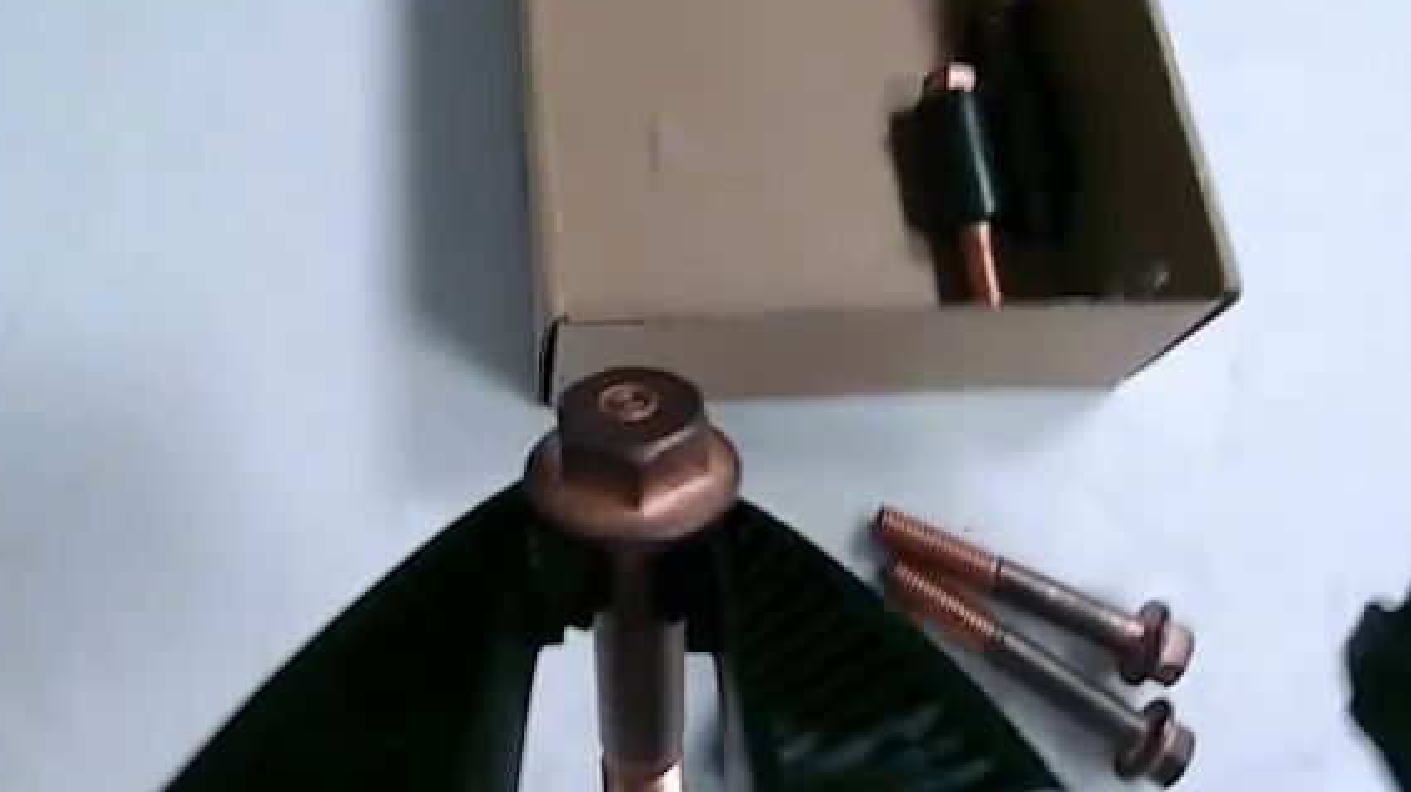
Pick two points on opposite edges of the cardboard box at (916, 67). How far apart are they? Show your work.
True size ≈ 15.4 cm
Edges: (528, 78), (1170, 61)
Size in the image = sqrt((1170 - 528)^2 + (78 - 61)^2) = 642 px
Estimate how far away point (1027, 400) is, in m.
0.29
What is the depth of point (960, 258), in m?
0.30
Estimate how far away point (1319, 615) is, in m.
0.28
